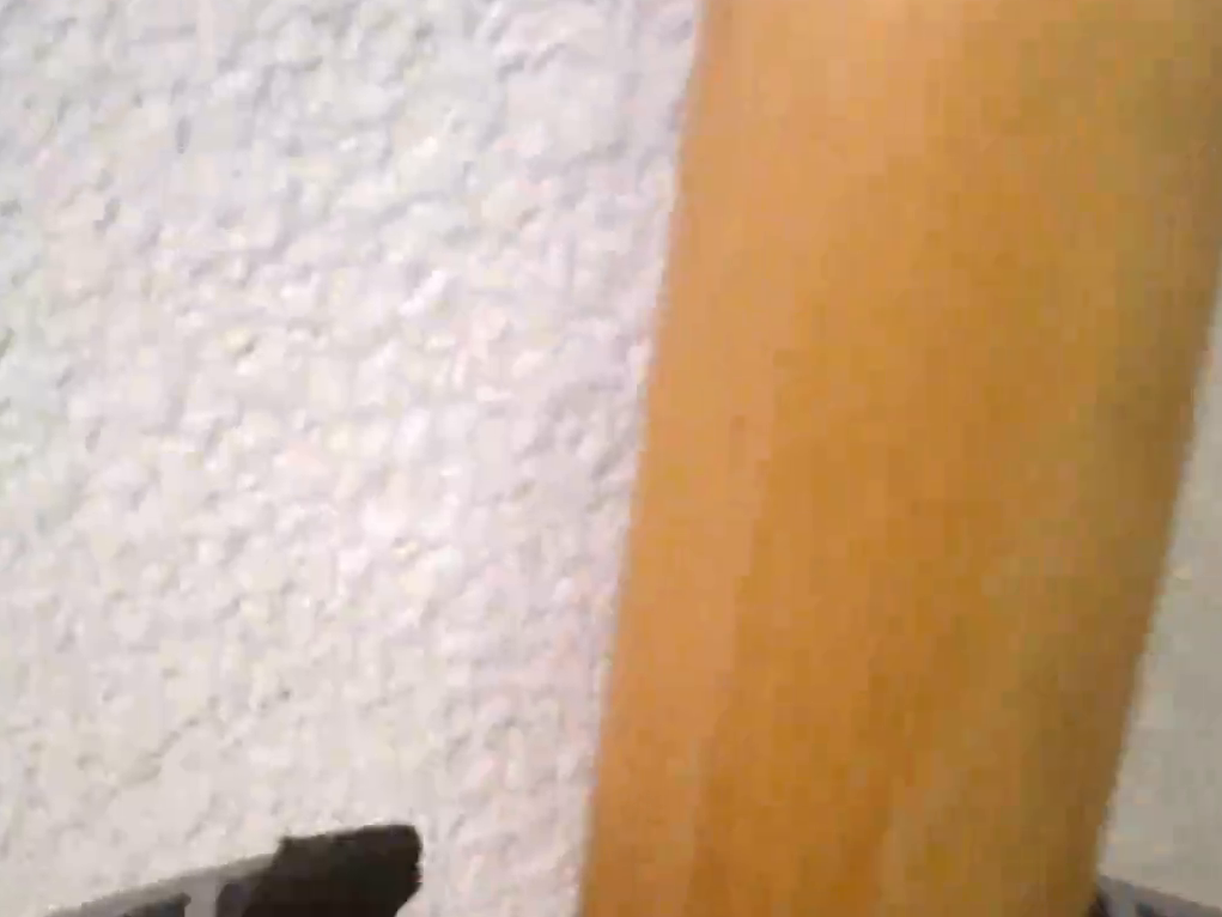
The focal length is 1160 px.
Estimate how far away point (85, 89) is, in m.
0.115
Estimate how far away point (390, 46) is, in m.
0.113
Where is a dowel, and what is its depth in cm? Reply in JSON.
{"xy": [935, 195], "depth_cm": 5.3}
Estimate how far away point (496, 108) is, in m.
0.114
